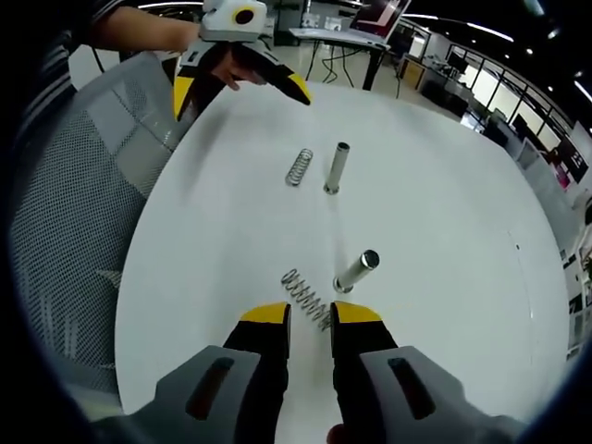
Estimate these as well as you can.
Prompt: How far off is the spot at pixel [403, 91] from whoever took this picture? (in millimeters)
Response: 3092 mm

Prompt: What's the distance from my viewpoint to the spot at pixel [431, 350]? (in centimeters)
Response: 11.8 cm

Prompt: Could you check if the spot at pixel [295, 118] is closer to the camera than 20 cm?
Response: no

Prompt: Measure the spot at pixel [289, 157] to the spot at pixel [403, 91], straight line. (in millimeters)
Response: 4445 mm

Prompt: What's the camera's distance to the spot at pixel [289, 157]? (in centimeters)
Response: 23.2 cm

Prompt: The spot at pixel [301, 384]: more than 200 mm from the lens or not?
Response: no

